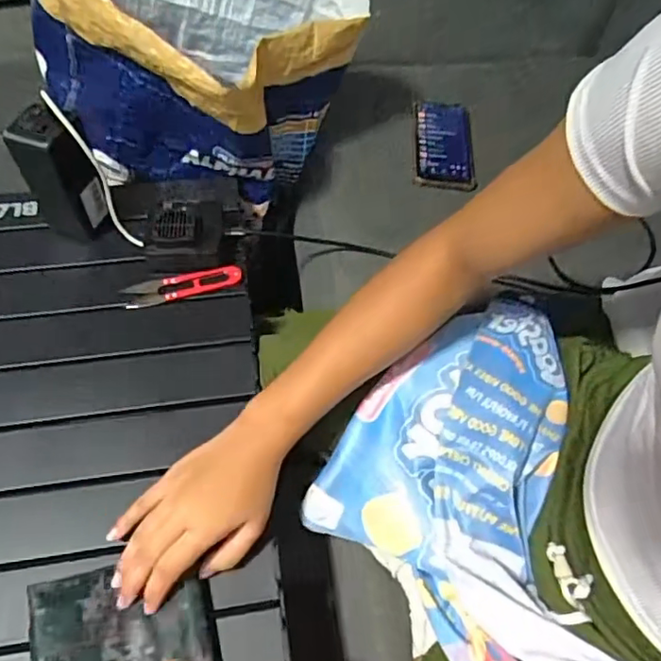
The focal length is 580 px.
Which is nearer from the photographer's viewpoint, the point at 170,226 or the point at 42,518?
the point at 42,518

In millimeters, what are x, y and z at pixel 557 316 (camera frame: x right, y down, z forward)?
(252, -15, 645)

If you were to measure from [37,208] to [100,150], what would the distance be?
9.7cm

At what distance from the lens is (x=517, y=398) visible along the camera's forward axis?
476 mm

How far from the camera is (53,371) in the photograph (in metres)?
0.537

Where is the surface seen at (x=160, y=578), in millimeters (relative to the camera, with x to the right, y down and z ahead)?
(-121, 176, 414)

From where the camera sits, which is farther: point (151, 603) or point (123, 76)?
point (123, 76)

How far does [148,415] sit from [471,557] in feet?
0.979

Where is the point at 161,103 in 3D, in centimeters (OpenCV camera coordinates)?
(-17.7, -23.8, 61.1)

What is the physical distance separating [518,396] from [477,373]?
41 mm

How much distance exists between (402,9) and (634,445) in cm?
87.7

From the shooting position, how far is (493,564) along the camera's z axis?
445 mm

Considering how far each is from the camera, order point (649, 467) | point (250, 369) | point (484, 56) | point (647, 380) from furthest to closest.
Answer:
point (484, 56)
point (250, 369)
point (647, 380)
point (649, 467)

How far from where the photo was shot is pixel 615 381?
0.501 metres

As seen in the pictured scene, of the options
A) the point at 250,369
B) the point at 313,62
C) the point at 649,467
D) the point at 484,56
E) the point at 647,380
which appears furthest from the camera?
the point at 484,56

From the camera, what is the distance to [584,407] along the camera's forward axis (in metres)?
0.491

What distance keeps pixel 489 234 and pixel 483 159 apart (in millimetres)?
671

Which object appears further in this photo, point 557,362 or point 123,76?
point 123,76

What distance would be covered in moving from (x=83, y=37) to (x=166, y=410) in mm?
371

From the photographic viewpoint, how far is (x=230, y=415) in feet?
1.735

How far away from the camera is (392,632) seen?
511mm

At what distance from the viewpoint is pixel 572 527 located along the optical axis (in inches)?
16.91

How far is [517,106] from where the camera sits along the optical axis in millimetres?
978
